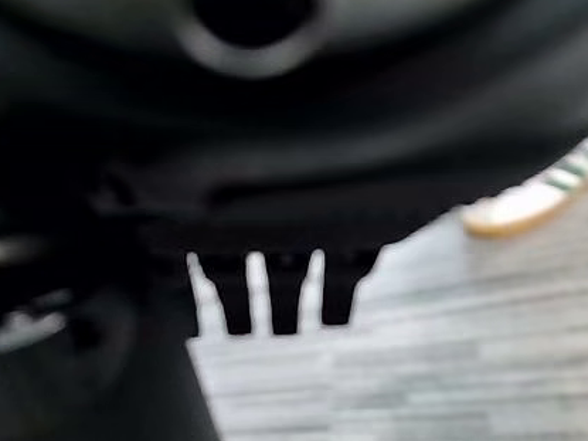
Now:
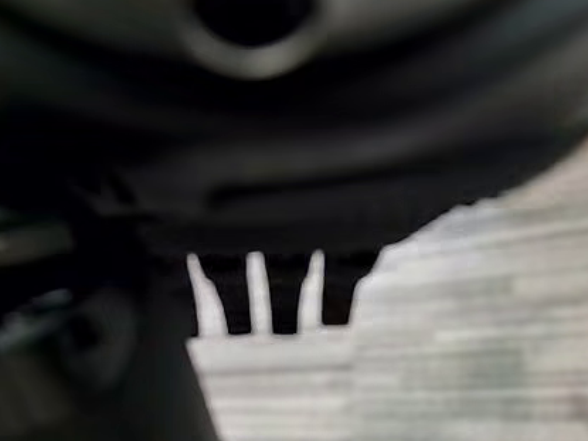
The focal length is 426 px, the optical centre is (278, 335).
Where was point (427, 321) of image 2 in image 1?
[400, 382]
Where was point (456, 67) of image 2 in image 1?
on the gripper
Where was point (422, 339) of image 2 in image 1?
[396, 401]
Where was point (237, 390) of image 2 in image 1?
out of view
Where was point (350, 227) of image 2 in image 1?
on the gripper
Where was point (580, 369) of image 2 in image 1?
[545, 432]
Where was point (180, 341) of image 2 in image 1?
on the gripper
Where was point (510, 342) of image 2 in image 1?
[478, 404]
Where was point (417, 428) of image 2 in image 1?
out of view
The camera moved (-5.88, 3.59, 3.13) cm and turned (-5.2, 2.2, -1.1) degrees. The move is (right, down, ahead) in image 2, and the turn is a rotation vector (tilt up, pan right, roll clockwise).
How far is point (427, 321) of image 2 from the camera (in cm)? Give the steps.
Same point in image 1: (400, 382)
Lens distortion: small
Without the rotation = (400, 382) rotated by (5.2, -2.2, 1.1) degrees = (381, 345)
Disparity in x = 381 − 427 = -46 px
Pixels from centre = 381 − 278 = 103 px
Depth = (focal length × move right − pixels from centre × move ahead) ÷ disparity = (426 × (-5.88) − 103 × 3.13) ÷ (-46) = (-2504.88 − 322.39) ÷ (-46) = -2827.27 ÷ (-46) = 61.5 cm
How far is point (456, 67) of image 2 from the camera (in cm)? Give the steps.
Same point in image 1: it moves with the camera, so can't triangulate
Depth ≈ 4.6 cm
